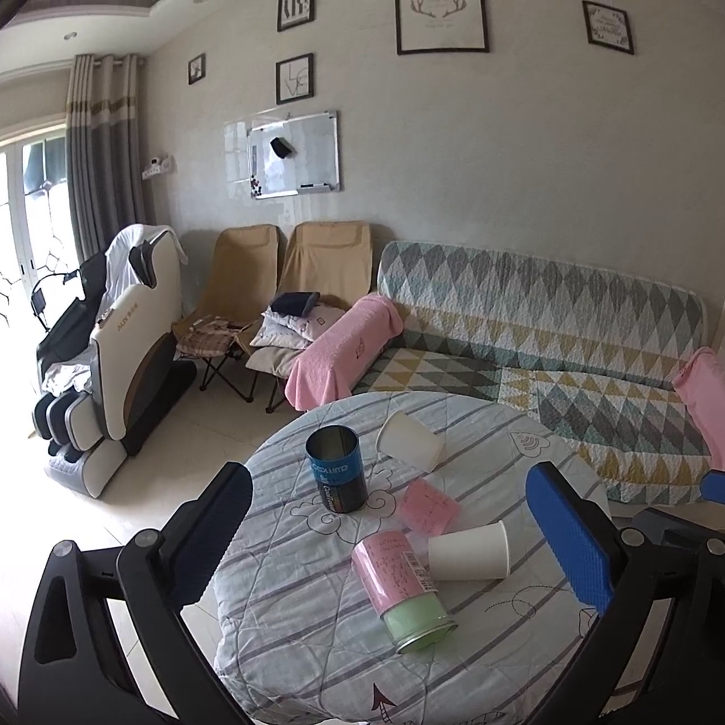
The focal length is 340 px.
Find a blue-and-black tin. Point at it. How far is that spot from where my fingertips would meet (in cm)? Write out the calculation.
Where the fingertips would meet: pixel (386, 456), depth ≈ 13.1 cm
Blue-and-black tin: pixel (338, 468), depth ≈ 38.2 cm
Forward = object depth - fingertip depth = 38.2 - 13.1 = 25.1 cm
Right of the fingertips ≈ -5.6 cm
Down from the fingertips ≈ 8.2 cm
Distance = √(forward² + right² + down²) = √(25.1² + (-5.6)² + 8.2²) = 27.0 cm
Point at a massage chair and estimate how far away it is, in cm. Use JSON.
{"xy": [115, 357], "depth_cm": 120.5}
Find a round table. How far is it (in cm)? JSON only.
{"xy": [506, 641], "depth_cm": 26.3}
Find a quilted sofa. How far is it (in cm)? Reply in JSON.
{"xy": [561, 346], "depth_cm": 131.3}
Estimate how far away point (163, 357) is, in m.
1.62
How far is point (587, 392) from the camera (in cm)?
120.0
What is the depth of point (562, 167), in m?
1.16
